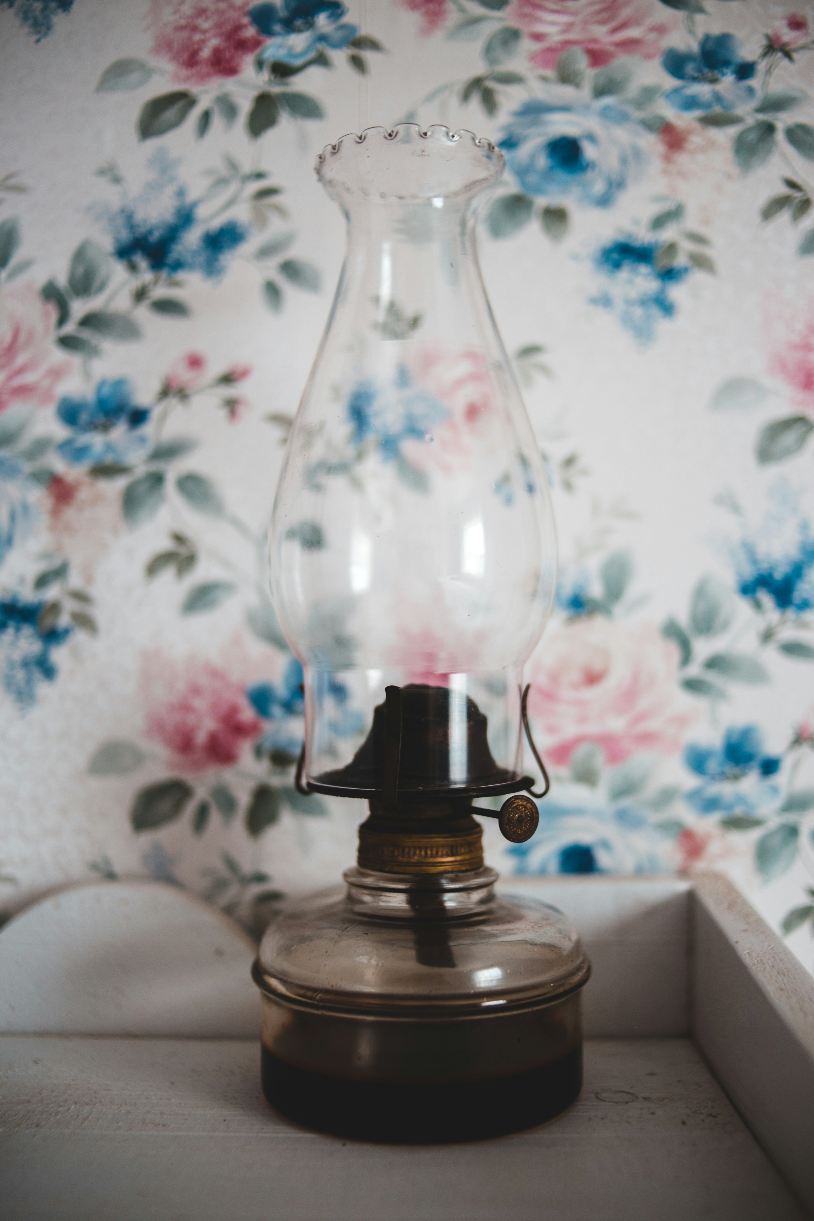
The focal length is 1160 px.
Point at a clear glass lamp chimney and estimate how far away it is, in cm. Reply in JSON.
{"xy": [411, 485], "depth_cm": 49.8}
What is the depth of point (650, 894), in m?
0.526
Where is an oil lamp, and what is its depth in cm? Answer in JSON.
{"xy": [415, 680], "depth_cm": 46.1}
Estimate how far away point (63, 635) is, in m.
0.550
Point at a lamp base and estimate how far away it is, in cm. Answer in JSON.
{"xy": [422, 1101], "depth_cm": 39.8}
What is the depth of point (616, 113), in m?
0.552
